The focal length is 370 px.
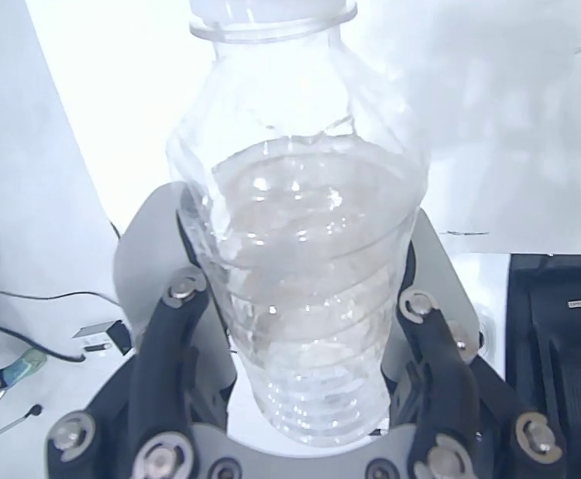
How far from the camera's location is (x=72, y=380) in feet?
6.135

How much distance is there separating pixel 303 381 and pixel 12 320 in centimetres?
218.0

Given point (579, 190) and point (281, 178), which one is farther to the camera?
point (579, 190)

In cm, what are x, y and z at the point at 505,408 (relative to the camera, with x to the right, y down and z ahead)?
(4.6, 3.6, 7.7)

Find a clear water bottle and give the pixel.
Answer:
(298, 176)

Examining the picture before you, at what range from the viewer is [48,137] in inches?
47.67

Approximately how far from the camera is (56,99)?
1130 millimetres

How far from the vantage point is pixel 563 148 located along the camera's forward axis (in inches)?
9.42

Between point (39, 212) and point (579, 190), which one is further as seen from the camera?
point (39, 212)

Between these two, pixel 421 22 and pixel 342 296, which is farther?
pixel 421 22

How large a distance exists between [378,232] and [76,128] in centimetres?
34.8

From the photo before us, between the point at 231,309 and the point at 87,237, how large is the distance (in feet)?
4.816

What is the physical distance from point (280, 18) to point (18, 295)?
2037 millimetres

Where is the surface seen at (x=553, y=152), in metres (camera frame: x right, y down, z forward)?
(0.183, -0.061, 0.242)

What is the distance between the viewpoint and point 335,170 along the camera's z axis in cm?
8.5

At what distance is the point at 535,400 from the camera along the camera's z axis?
0.653m

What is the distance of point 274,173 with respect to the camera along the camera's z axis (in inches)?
3.33

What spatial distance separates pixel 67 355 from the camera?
5.868 ft
